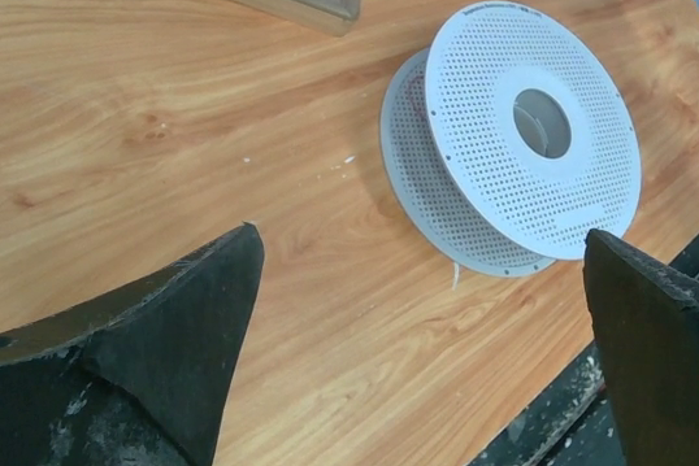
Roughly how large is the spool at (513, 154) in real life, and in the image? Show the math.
Real size ~ 17.9 cm
Endpoints: (440, 28), (574, 258)
Size in the image = sqrt((574 - 440)**2 + (258 - 28)**2) = 266 px
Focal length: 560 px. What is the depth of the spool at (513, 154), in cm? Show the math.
Distance from the camera = focal length * real size / size in the image = 560 * 17.9 / 266 = 37.7 cm
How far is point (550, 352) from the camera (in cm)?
42.2
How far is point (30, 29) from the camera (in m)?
0.31
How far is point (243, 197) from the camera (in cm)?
34.0
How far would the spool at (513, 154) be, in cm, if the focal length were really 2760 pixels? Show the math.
Distance from the camera = focal length * real size / size in the image = 2760 * 17.9 / 266 = 185.7 cm
